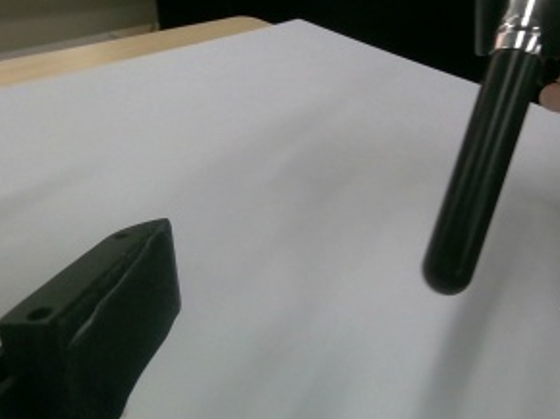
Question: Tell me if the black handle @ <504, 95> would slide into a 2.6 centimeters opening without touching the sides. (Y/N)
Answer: Y

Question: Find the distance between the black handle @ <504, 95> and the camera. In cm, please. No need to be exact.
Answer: It's 13 centimeters away.

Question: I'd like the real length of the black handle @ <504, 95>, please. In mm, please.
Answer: I make the black handle @ <504, 95> about 77 millimeters.

